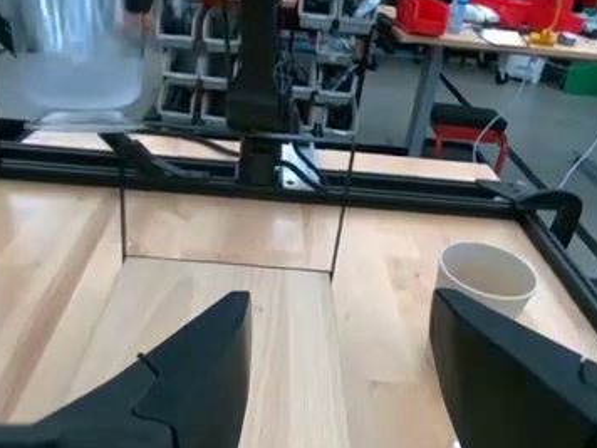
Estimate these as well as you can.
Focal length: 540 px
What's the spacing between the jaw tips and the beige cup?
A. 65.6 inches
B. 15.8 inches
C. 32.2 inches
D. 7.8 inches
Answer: B.
